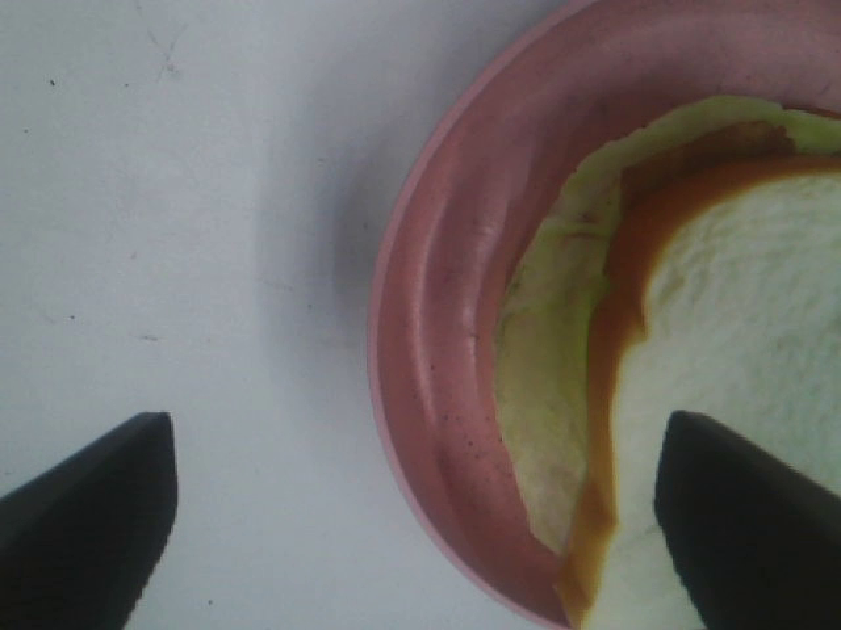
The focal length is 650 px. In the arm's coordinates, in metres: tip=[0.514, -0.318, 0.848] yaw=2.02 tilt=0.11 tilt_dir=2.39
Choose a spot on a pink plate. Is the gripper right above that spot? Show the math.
Pink plate: at (434, 330)
Where the gripper would land: (387, 305)
Gap right in the image ≈ 0.015 m
Gap up in the image ≈ -0.012 m
Image right, in the arm's axes = (cos(yaw), sin(yaw)) = (cos(2.02), sin(2.02)) = (-0.434, 0.901)
Image up, in the arm's axes = (-sin(yaw), cos(yaw)) = (-0.901, -0.434)
Move = gap right · image right + gap up · image up = 0.015 · (-0.434, 0.901) + (-0.012) · (-0.901, -0.434) = (0.004, 0.019) m
Goal = tip + move = (0.514, -0.318) + (0.004, 0.019) = (0.518, -0.299) m
Distance to move = √(0.004² + 0.019²) = 0.019 m
Lined up (within 0.02 m)? 0.019 < 0.02, so yes
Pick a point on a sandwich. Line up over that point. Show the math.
Sandwich: at (736, 302)
Where the gripper would land: (387, 305)
Gap right in the image ≈ 0.088 m
Gap up in the image ≈ 0.011 m
Image right, in the arm's axes = (cos(yaw), sin(yaw)) = (cos(2.02), sin(2.02)) = (-0.434, 0.901)
Image up, in the arm's axes = (-sin(yaw), cos(yaw)) = (-0.901, -0.434)
Move = gap right · image right + gap up · image up = 0.088 · (-0.434, 0.901) + 0.011 · (-0.901, -0.434) = (-0.048, 0.075) m
Goal = tip + move = (0.514, -0.318) + (-0.048, 0.075) = (0.466, -0.243) m
Distance to move = √((-0.048)² + 0.075²) = 0.089 m
Lined up before moving (within 0.02 m)? 0.089 ≥ 0.02, so no
